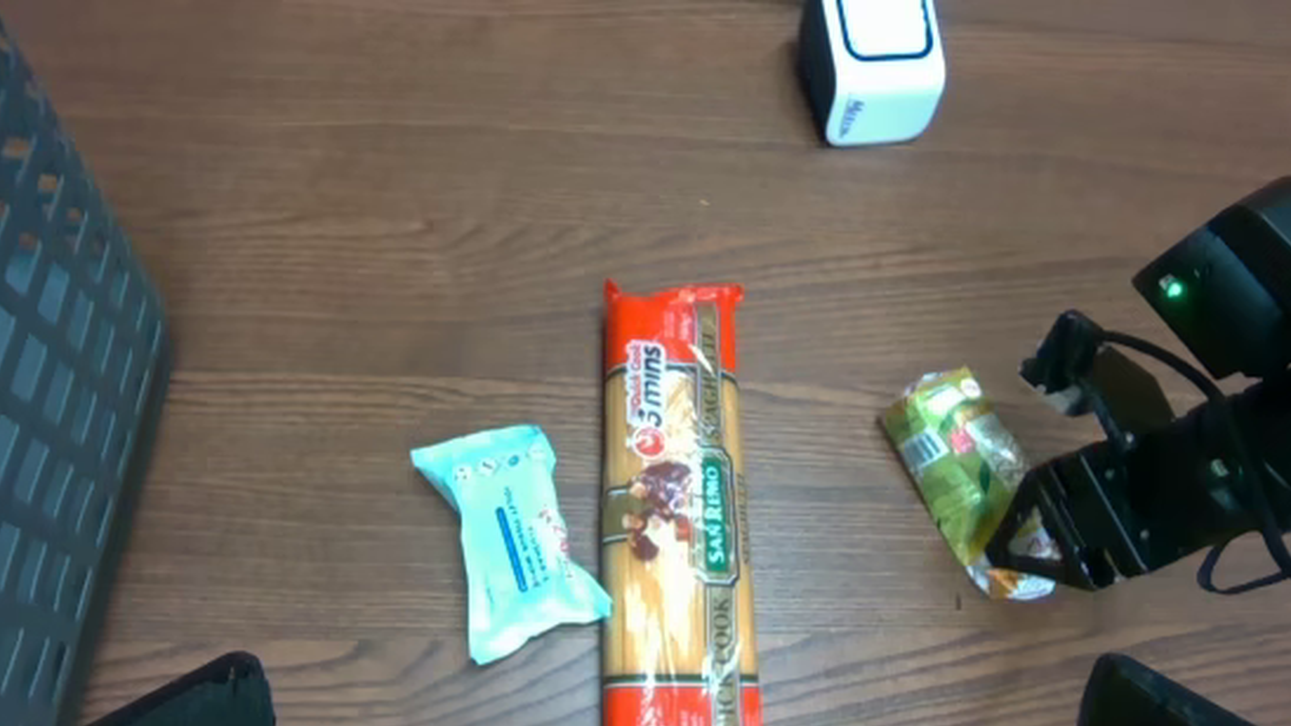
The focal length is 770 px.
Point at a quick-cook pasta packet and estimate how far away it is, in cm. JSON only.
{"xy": [684, 722], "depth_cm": 38.6}
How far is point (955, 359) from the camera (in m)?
0.534
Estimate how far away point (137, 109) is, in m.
0.536
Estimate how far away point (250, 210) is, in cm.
51.3
